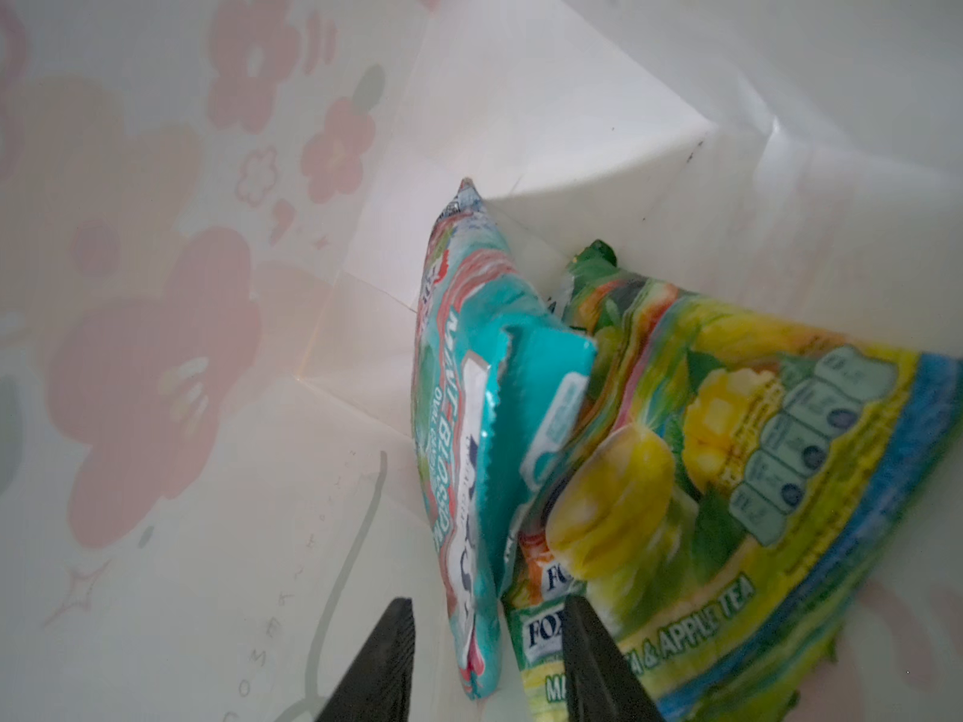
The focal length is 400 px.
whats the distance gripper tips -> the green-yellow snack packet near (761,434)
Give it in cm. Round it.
About 8 cm straight-line.
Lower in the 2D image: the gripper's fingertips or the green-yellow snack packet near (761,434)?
In the 2D image, the gripper's fingertips appear lower than the green-yellow snack packet near (761,434).
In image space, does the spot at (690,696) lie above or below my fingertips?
In the picture, the spot at (690,696) is below the fingertips.
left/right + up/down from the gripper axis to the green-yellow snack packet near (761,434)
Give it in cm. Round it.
It's 6 cm right and 4 cm up.
